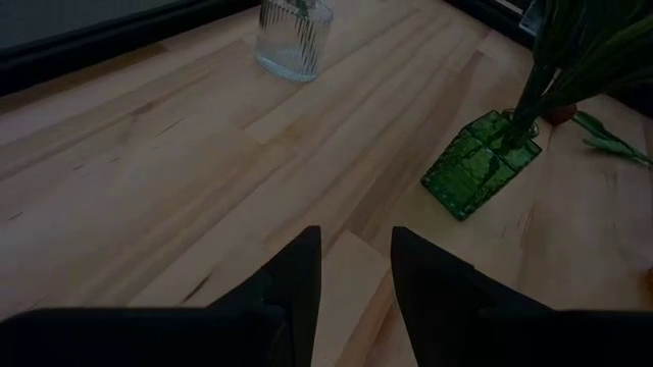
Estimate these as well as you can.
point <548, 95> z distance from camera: 0.204 meters.
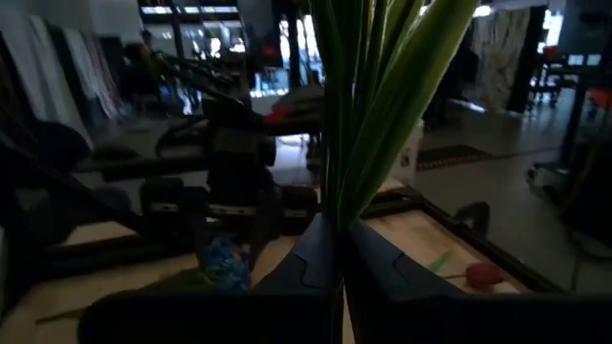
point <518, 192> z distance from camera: 2.595 meters.
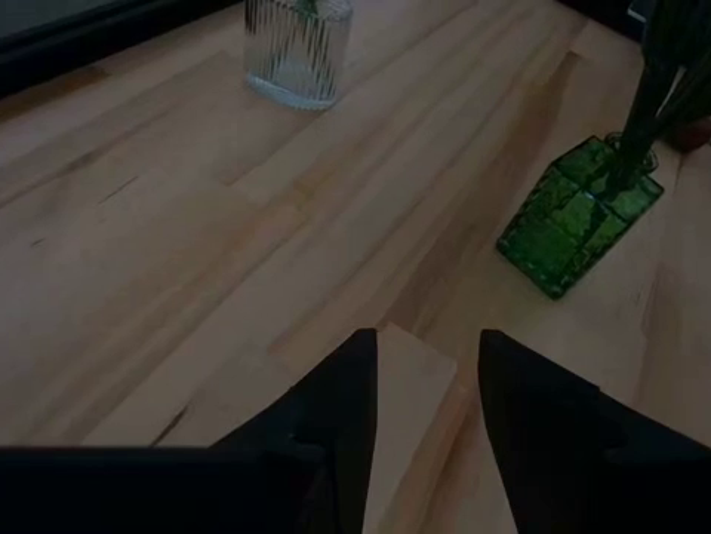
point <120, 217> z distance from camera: 0.254 meters.
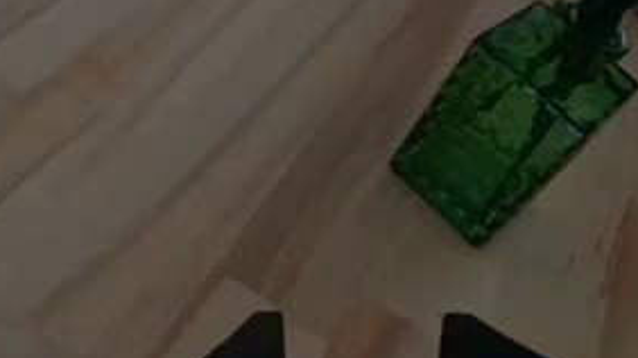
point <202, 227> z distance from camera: 0.254 meters.
